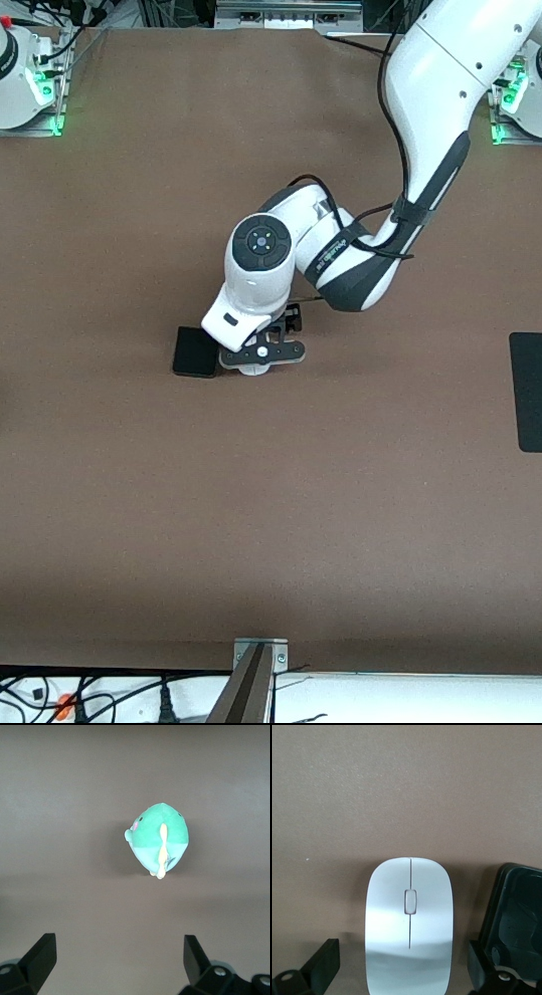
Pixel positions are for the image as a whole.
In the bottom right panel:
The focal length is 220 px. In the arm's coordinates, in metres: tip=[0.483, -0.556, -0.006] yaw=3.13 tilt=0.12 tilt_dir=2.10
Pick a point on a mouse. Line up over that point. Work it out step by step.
Mouse: at (408, 921)
Where the gripper would land: (403, 944)
Error right in the image ≈ 0.005 m
Error up in the image ≈ 0.027 m
Image right, in the arm's axes = (cos(yaw), sin(yaw)) = (cos(3.13), sin(3.13)) = (-1.000, 0.012)
Image up, in the arm's axes = (-sin(yaw), cos(yaw)) = (-0.012, -1.000)
Move = error right × image right + error up × image up = 0.005 × (-1.000, 0.012) + 0.027 × (-0.012, -1.000) = (-0.005, -0.027) m
Target = tip + move = (0.483, -0.556) + (-0.005, -0.027) = (0.478, -0.583) m
Distance to move = √((-0.005)² + (-0.027)²) = 0.027 m
Lined up to begin with (within 0.02 m)? 0.027 ≥ 0.02, so no
